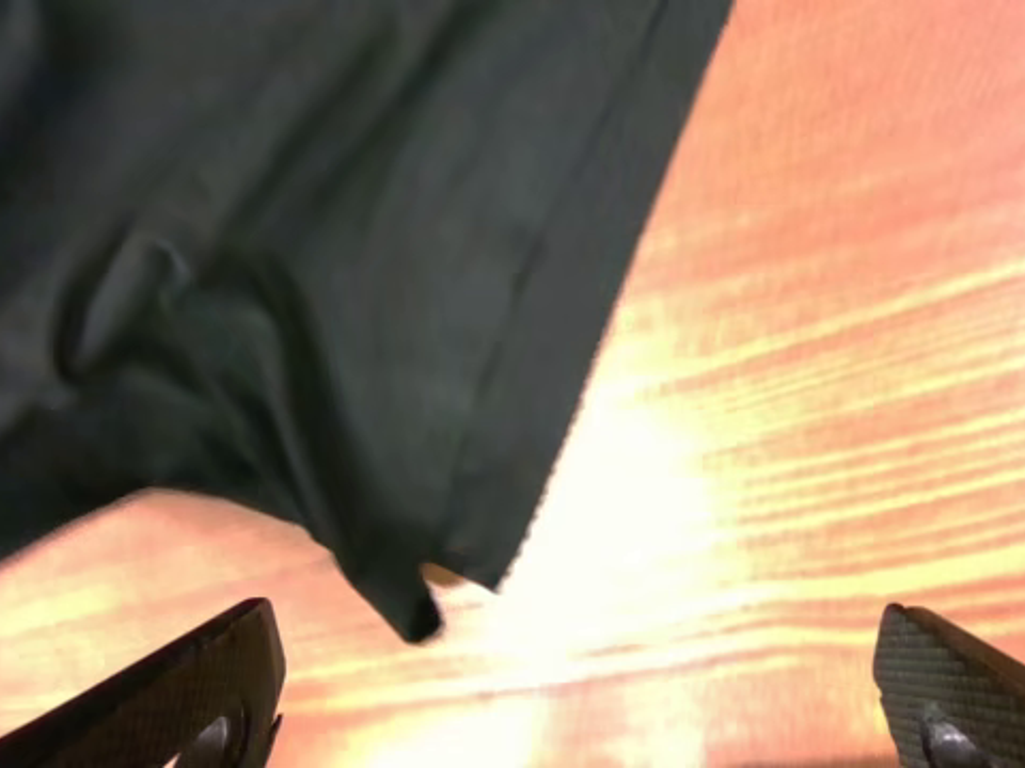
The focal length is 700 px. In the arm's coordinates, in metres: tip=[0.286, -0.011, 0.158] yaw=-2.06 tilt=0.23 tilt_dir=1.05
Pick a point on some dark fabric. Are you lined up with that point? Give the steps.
Dark fabric: pixel (285, 205)
Spot straight below the gripper: (704, 290)
Offset right in the picture ≈ -0.168 m
Offset up in the picture ≈ 0.022 m
Picture right, in the arm's axes = (cos(yaw), sin(yaw)) = (cos(-2.06), sin(-2.06)) = (-0.470, -0.883)
Picture up, in the arm's axes = (-sin(yaw), cos(yaw)) = (0.883, -0.470)
Move = offset right · picture right + offset up · picture up = -0.168 · (-0.470, -0.883) + 0.022 · (0.883, -0.470) = (0.098, 0.138) m
New position = tip + move = (0.286, -0.011) + (0.098, 0.138) = (0.384, 0.127) m
Length of the move = √(0.098² + 0.138²) = 0.169 m
Lined up (within 0.02 m)? 0.169 ≥ 0.02, so no
